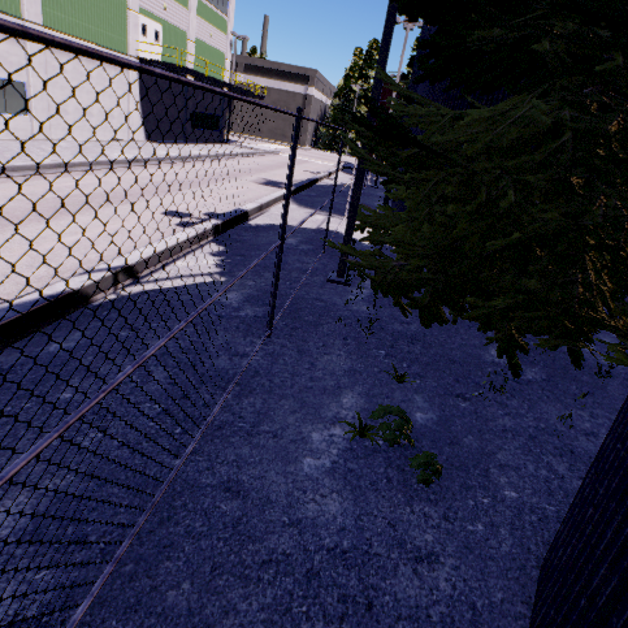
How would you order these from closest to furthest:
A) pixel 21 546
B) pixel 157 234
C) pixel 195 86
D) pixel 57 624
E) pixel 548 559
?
pixel 195 86
pixel 57 624
pixel 21 546
pixel 548 559
pixel 157 234

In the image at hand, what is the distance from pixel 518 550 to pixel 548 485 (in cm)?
106

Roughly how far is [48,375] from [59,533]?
94.3 inches

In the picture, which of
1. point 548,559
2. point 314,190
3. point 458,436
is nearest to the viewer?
point 548,559

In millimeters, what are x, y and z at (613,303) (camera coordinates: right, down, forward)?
(4274, -159, 5696)

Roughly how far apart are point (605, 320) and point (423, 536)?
3.71m

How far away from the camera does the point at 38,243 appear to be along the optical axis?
860cm

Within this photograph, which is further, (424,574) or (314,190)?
(314,190)

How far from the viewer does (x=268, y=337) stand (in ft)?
20.5

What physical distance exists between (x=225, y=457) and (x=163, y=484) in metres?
0.59

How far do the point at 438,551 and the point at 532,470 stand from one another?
68.4 inches

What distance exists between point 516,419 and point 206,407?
3867 mm

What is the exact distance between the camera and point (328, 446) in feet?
14.2

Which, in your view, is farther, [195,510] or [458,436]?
[458,436]

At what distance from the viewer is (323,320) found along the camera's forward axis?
7123 mm

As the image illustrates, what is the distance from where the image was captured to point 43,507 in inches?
130

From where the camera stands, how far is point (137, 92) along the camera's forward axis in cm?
2771

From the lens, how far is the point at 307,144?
64814mm

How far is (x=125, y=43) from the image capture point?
25.8 metres

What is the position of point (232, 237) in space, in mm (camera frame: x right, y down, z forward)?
(-2335, -2251, 12121)

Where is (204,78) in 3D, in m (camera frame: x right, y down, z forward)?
(-7.85, -17.17, 30.13)

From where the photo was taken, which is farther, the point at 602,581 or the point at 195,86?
the point at 195,86

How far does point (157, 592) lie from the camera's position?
9.38ft
